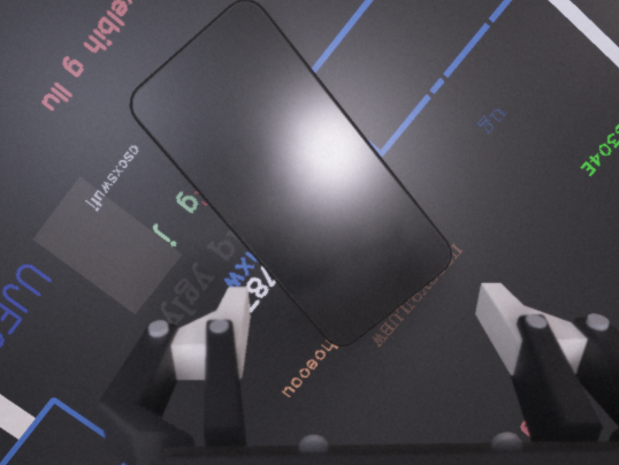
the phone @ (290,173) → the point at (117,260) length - 89 mm
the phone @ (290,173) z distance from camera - 207 mm
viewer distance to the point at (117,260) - 216 mm
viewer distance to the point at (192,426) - 231 mm
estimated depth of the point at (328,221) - 212 mm
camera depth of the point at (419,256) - 217 mm
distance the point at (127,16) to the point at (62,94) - 44 mm
